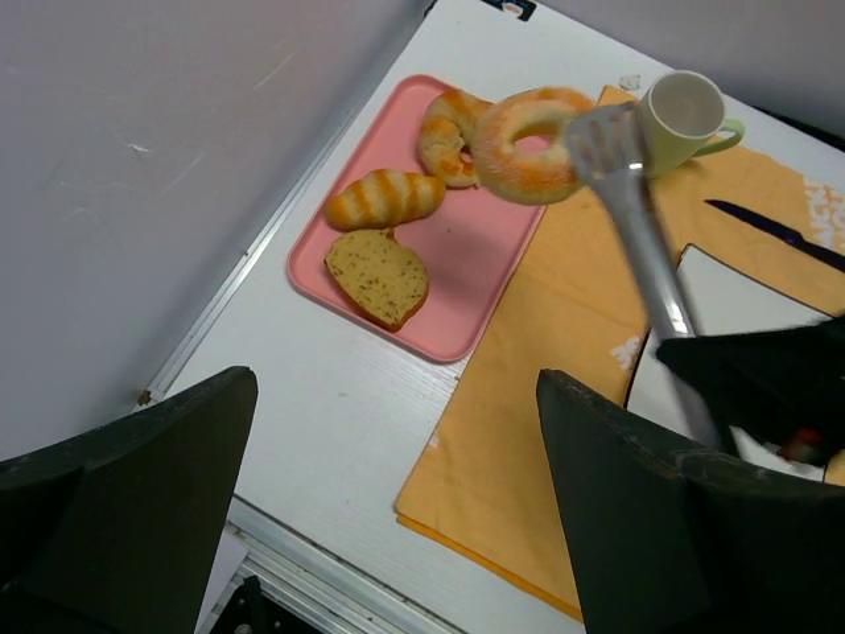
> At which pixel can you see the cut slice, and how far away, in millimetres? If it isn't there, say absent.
(376, 275), 539 mm
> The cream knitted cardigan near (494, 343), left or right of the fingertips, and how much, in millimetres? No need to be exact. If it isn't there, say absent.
absent
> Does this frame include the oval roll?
yes
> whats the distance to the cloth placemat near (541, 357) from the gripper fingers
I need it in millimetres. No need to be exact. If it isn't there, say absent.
424
